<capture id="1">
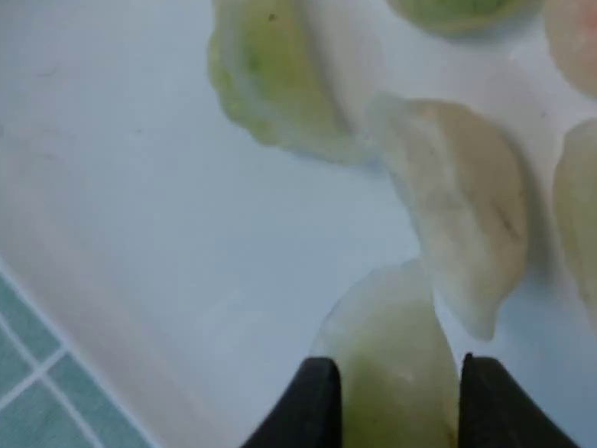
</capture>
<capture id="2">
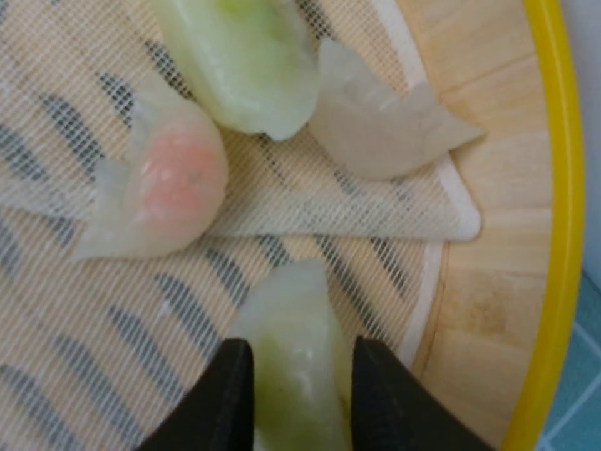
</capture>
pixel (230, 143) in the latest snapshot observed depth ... 144 millimetres
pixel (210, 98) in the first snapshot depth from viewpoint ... 192 millimetres
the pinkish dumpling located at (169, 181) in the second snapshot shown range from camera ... 130 millimetres
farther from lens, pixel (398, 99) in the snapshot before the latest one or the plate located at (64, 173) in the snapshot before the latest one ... the plate located at (64, 173) in the snapshot before the latest one
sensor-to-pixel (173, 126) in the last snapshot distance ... 131 millimetres
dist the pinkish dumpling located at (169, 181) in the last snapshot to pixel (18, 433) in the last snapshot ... 68 millimetres
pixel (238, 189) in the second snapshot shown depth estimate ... 144 millimetres
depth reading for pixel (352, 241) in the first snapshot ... 191 millimetres
